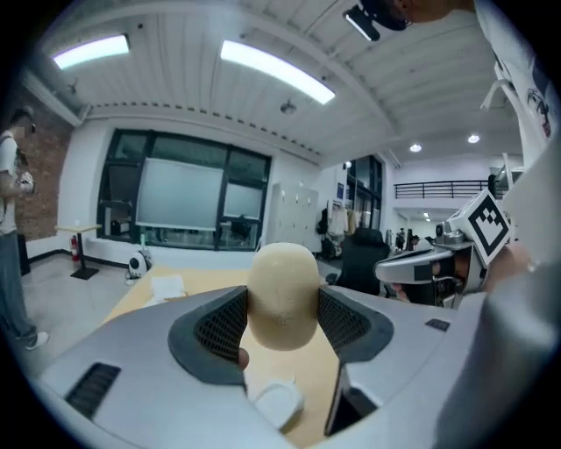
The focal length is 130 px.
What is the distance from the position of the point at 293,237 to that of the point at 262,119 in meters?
2.257

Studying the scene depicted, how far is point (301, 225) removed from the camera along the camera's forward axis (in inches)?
99.48

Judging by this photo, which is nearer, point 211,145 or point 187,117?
point 187,117

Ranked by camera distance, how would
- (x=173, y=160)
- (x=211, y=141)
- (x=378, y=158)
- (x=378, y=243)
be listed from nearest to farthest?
(x=378, y=243) → (x=173, y=160) → (x=211, y=141) → (x=378, y=158)

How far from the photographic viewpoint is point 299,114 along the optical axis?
1.812m

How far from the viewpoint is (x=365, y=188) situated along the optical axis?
4.864m

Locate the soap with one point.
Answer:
(283, 298)

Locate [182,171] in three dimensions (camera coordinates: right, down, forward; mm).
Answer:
(-1911, -985, 2089)

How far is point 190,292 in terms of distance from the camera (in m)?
0.510

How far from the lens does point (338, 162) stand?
2.730 meters

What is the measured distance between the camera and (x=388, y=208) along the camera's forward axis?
573.7cm

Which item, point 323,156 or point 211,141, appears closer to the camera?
point 211,141

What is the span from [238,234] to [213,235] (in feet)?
1.746

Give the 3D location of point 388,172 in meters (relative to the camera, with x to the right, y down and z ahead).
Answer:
(5.648, -2.688, 5.673)

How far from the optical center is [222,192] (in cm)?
248.2

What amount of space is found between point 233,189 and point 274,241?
137.9cm

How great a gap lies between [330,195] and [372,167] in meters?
3.932

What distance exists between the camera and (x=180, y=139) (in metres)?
1.981
